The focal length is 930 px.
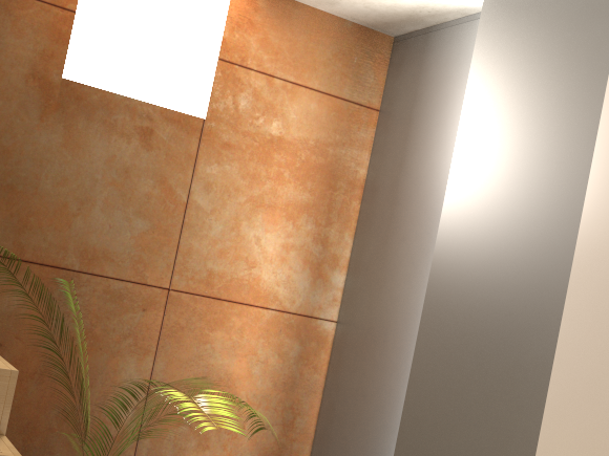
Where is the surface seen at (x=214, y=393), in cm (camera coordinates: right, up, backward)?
(-38, -70, -388)

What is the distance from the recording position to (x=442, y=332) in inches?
129

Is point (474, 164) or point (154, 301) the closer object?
point (474, 164)

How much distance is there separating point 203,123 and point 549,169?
57.4 inches

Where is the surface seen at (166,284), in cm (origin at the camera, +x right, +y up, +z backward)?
(-56, -23, -378)

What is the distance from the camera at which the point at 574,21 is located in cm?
312

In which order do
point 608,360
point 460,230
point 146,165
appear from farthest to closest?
point 146,165 → point 460,230 → point 608,360

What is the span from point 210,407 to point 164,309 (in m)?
0.48

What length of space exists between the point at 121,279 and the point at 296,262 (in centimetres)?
79

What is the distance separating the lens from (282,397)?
404 centimetres

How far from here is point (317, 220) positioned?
4097 millimetres

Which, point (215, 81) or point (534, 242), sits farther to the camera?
point (215, 81)

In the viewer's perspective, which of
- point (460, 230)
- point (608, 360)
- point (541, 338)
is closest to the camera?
point (608, 360)

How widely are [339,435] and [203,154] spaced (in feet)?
4.32

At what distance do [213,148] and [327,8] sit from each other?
31.4 inches

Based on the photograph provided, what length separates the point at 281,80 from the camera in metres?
4.00

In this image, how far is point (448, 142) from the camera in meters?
3.70

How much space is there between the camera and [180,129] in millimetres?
3792

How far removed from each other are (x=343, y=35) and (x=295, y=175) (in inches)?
26.1

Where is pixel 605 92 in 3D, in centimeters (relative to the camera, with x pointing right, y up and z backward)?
(95, 42, -297)

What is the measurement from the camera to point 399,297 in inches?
148

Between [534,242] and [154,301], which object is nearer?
[534,242]

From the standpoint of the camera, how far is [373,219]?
4.07m
